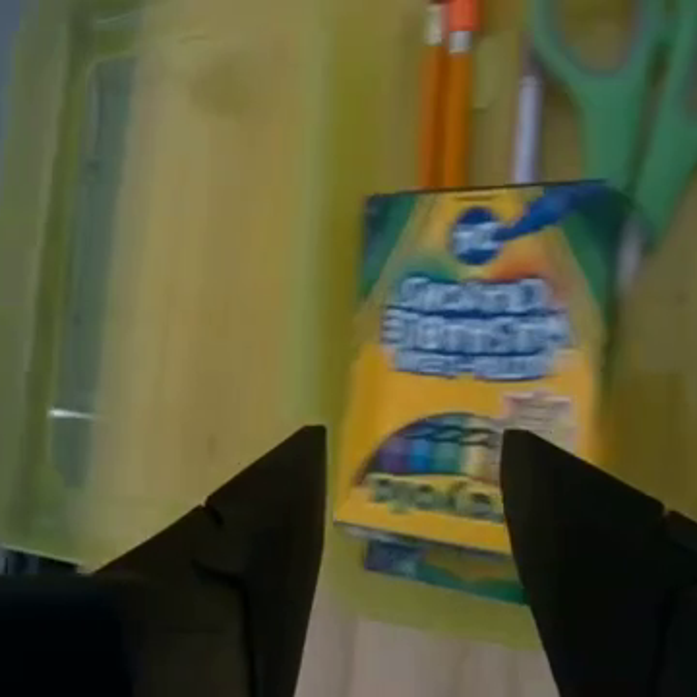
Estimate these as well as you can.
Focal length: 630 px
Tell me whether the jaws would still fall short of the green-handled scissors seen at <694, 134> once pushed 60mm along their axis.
Yes

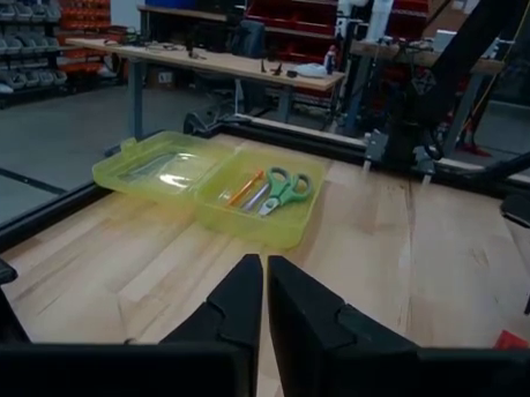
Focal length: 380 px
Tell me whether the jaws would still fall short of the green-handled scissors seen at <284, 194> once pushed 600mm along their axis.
No

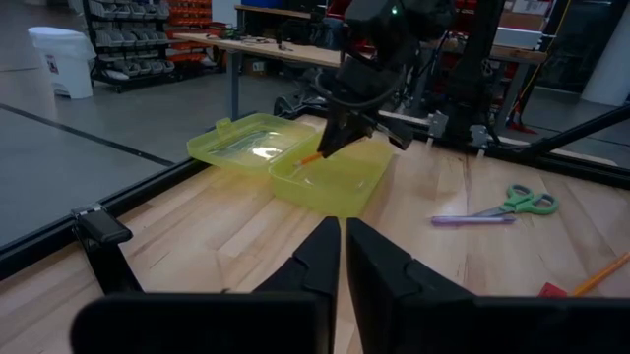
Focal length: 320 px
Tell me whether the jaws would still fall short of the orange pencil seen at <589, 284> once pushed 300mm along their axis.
No

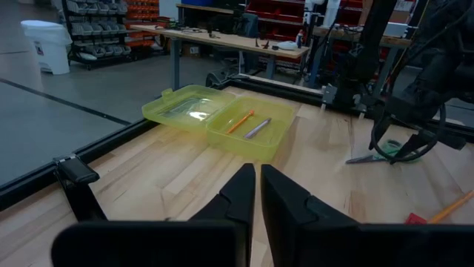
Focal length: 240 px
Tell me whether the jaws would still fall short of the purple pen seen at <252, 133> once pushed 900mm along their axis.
No

